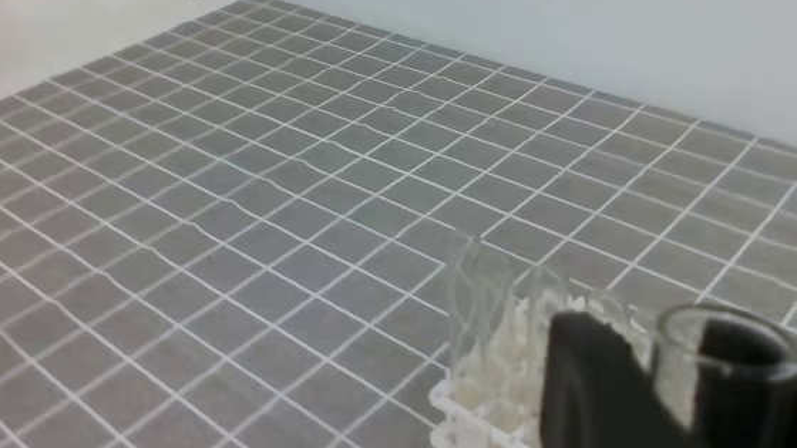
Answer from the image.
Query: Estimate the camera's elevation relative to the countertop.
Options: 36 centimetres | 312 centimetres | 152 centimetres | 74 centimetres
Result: 36 centimetres
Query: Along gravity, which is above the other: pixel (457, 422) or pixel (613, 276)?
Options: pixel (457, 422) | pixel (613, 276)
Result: pixel (457, 422)
